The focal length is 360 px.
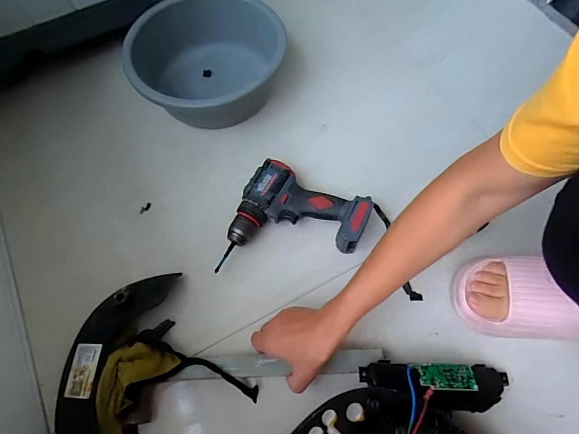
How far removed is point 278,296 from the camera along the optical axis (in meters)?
0.553

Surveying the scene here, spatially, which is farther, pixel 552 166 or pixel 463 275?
pixel 463 275

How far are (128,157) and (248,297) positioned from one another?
324 mm

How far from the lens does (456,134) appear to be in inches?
27.10

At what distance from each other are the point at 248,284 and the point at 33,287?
358 mm

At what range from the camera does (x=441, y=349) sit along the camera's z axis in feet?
1.653

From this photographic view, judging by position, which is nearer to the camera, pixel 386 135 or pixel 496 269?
pixel 496 269

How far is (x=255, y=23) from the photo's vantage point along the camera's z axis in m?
0.684

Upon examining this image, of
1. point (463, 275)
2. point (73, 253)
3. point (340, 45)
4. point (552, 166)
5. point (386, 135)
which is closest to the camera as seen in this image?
point (552, 166)

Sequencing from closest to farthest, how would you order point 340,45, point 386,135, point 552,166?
point 552,166
point 386,135
point 340,45

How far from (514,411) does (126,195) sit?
65.6 cm

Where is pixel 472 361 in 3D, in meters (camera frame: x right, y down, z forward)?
(0.251, 0.198, 0.497)

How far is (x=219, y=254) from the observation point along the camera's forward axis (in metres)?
0.564

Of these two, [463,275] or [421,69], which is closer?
[463,275]

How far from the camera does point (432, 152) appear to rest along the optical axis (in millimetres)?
669

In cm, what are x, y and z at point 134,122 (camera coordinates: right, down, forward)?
(-26.9, -16.4, 63.0)

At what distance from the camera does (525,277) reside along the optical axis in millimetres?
480

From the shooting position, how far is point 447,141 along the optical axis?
68.5cm

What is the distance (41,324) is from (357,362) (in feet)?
1.545

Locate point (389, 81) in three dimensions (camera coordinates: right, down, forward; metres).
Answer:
(0.201, -0.272, 0.728)

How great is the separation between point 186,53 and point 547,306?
0.726 meters

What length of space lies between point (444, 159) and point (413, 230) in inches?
12.90

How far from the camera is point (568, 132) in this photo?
24.6 cm
